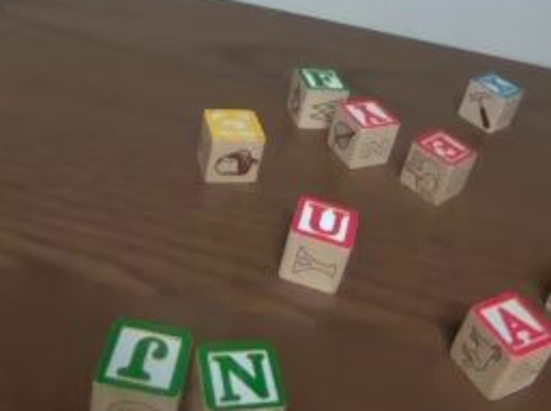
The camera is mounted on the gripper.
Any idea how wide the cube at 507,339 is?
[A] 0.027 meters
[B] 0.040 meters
B
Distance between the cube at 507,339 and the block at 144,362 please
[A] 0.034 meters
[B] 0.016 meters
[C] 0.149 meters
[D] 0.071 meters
C
